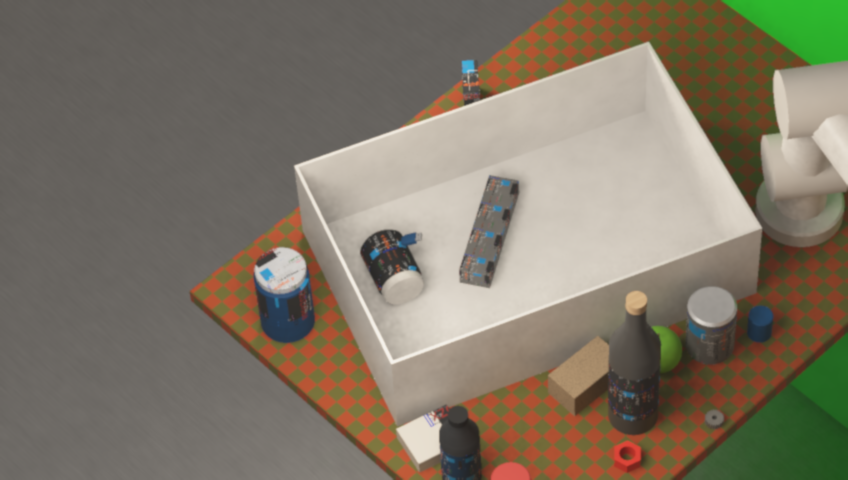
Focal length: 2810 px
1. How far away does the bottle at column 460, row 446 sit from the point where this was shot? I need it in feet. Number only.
13.3
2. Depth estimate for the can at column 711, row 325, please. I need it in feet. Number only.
13.8
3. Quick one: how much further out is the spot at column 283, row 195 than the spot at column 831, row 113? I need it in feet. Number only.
5.1
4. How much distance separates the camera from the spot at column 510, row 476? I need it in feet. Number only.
13.3
